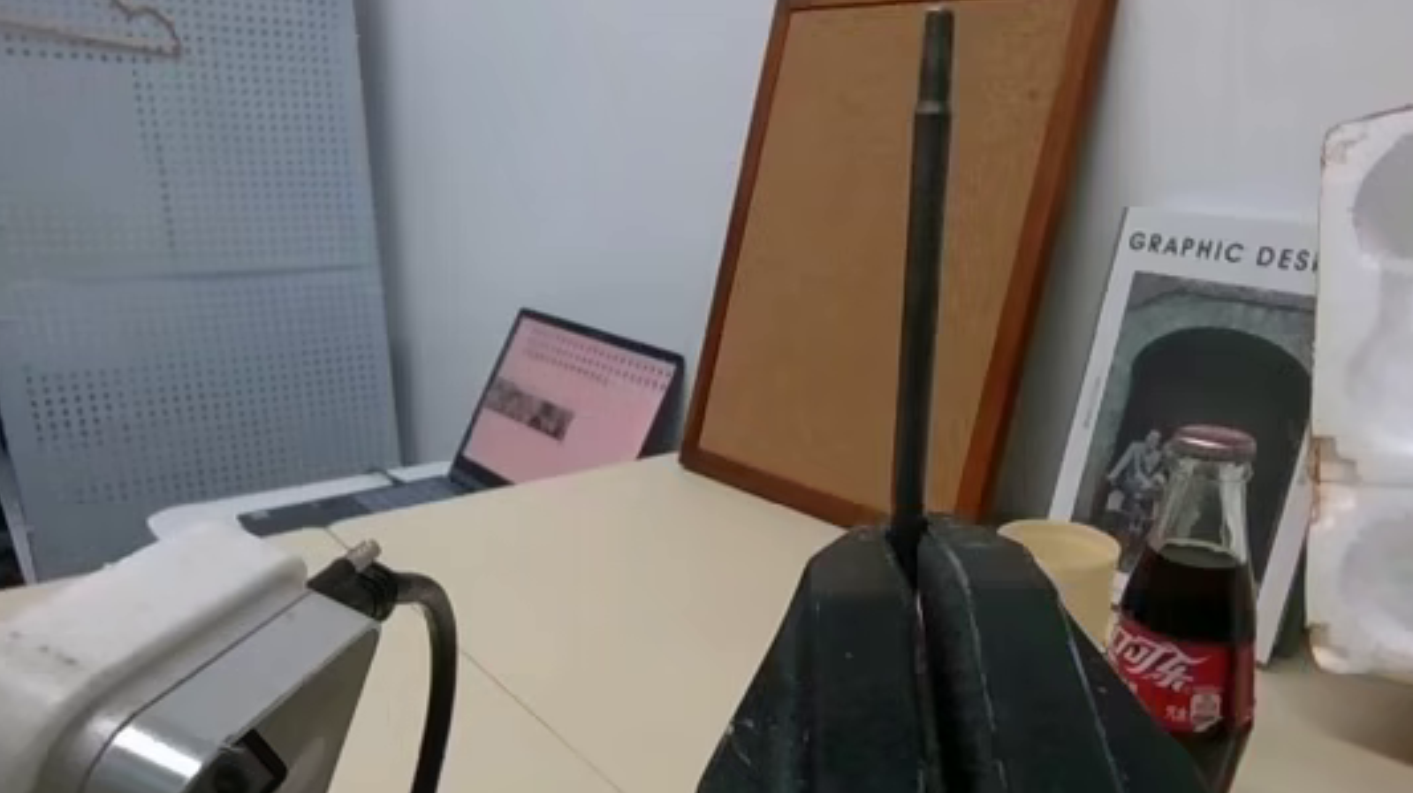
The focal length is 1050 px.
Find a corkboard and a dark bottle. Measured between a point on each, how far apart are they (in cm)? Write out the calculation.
Corkboard: pixel (791, 423), depth ≈ 81.2 cm
Dark bottle: pixel (1178, 648), depth ≈ 36.1 cm
Difference across the image ≈ 16.7 cm
Depth difference = 81.2 − 36.1 = 45.1 cm
Distance = √(difference across the image² + depth difference²) = √(16.7² + 45.1²) = 48.1 cm
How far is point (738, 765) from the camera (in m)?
0.07
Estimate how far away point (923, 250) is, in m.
0.10
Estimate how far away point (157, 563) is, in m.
0.13
